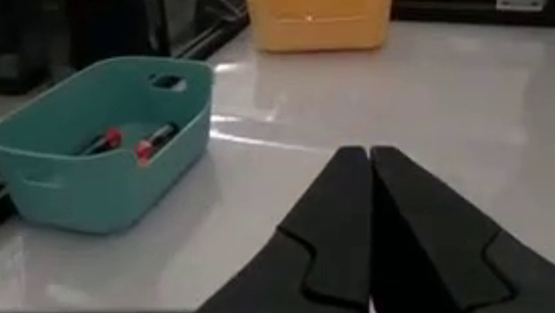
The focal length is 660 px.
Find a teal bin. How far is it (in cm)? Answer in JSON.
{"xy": [81, 192], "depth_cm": 37.8}
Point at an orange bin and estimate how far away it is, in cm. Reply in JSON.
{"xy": [327, 27], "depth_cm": 68.2}
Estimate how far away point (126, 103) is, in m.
0.52
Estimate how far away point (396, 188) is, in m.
0.09
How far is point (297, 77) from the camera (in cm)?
62.7
